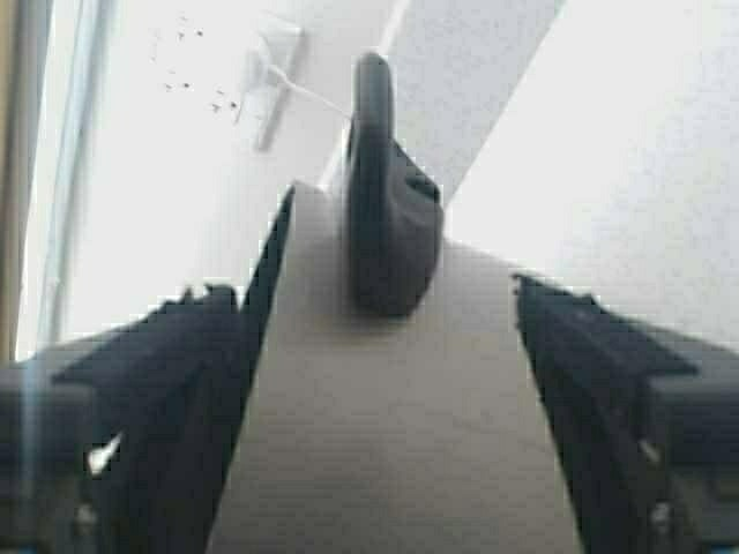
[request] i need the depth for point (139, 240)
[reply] Around 63 centimeters.
